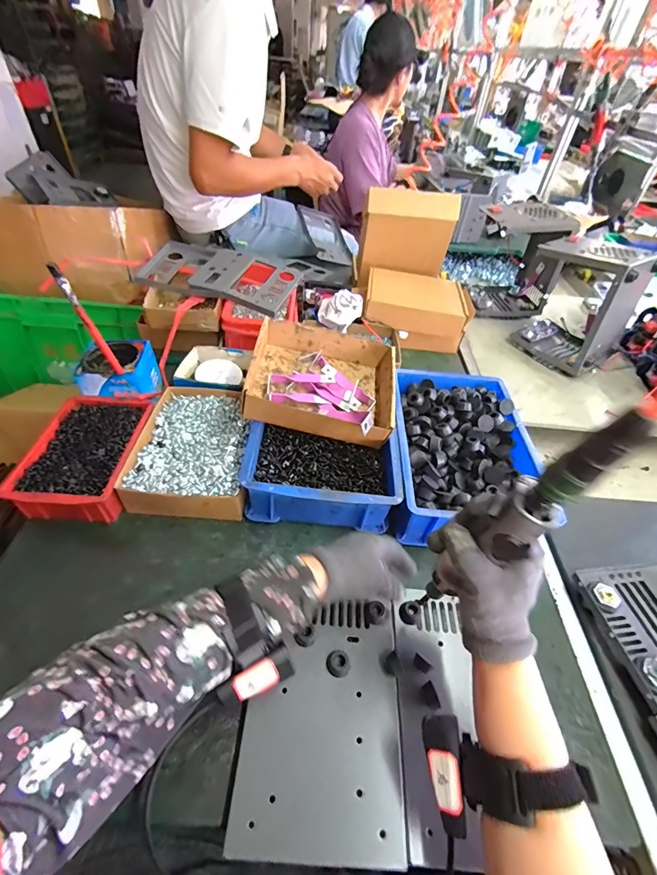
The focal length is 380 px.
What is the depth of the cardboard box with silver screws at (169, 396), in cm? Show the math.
Endpoints: (181, 387), (181, 518)
Actual size ≈ 20.0 cm
Size in pixels = 518 − 387 = 131 px
Depth = focal length × actual size / size in pixels = 380 × 20.0 / 131 = 58.0 cm
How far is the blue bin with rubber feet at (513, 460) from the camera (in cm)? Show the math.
Endpoints: (425, 371), (425, 546)
Actual size ≈ 26.8 cm
Size in pixels = 546 − 371 = 175 px
Depth = focal length × actual size / size in pixels = 380 × 26.8 / 175 = 58.2 cm
